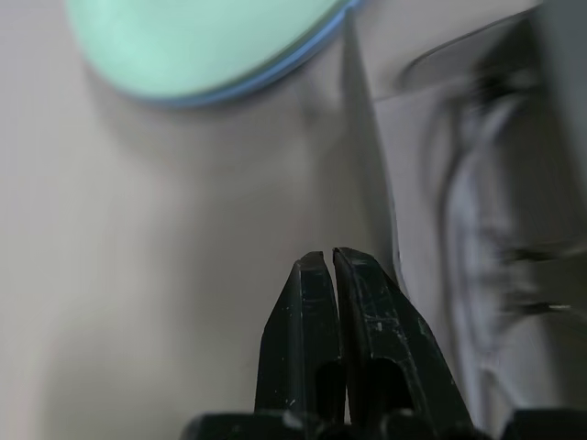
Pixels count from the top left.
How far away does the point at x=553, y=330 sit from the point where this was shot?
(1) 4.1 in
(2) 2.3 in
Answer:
1
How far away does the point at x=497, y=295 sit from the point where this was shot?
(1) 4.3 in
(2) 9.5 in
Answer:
1
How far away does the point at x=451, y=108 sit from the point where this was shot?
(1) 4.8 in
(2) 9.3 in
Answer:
1
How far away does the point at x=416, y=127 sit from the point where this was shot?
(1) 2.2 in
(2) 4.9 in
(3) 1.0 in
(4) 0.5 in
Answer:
2
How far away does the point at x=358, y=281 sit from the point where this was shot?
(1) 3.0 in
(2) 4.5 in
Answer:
1
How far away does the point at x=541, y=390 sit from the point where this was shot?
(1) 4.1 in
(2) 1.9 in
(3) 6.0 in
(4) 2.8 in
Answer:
1
